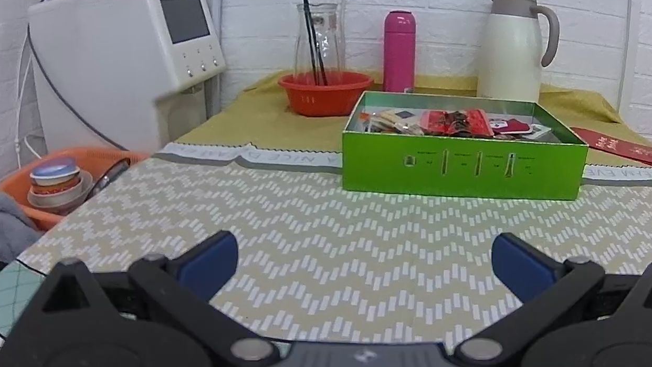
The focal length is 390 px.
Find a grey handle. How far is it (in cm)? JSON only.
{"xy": [553, 39], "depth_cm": 64.3}
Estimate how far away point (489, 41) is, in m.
0.726
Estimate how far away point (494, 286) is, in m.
0.282
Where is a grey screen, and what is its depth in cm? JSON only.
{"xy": [185, 19], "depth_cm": 70.6}
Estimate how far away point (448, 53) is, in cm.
82.3
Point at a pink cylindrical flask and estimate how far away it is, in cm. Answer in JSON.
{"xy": [399, 50], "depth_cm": 74.6}
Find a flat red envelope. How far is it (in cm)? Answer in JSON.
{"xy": [622, 145], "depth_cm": 59.9}
